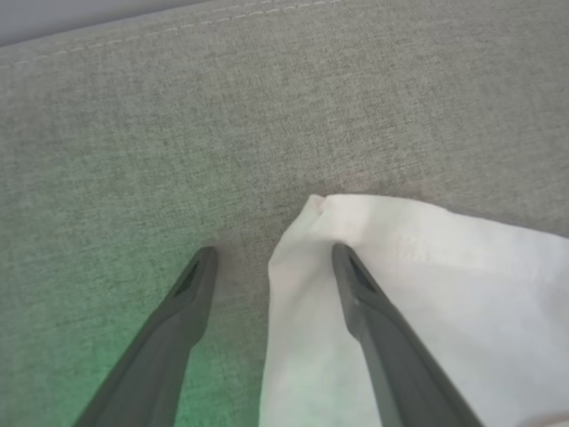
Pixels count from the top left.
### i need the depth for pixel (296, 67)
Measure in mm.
115 millimetres

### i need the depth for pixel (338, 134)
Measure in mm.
115 millimetres

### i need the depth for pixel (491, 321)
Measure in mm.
105 millimetres

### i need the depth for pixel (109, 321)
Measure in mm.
105 millimetres

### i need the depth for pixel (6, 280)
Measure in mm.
102 millimetres

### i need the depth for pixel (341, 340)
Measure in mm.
99 millimetres

